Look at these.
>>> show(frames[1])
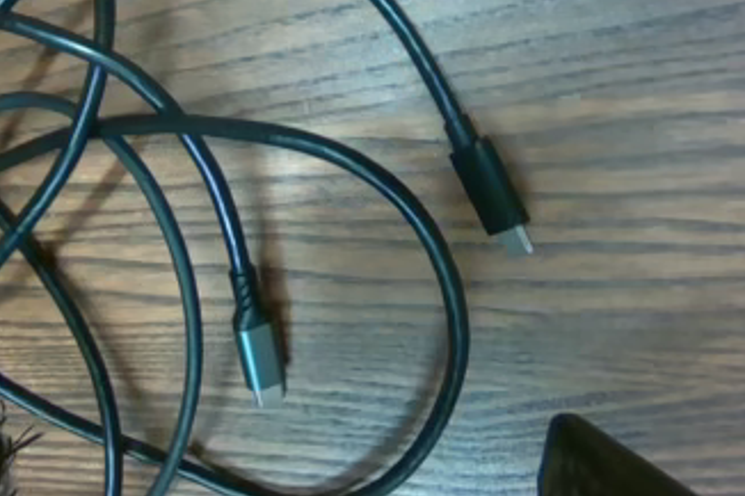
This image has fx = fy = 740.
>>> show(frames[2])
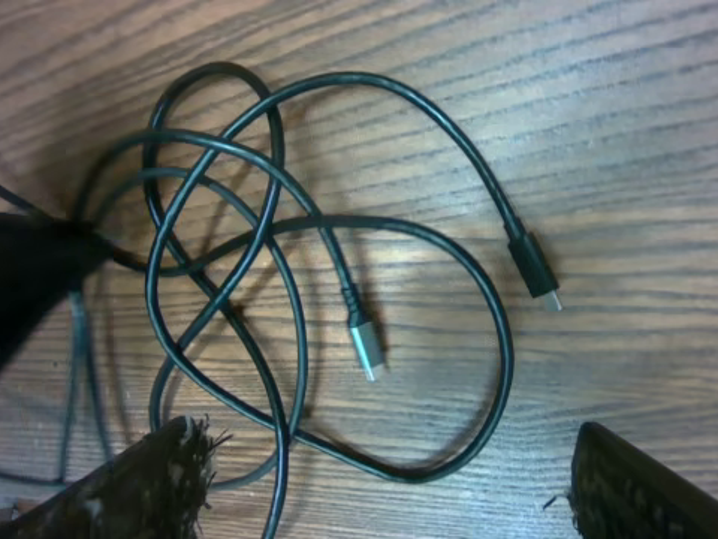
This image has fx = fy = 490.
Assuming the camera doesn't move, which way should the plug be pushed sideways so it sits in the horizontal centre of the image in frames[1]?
right

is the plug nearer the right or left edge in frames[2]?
right

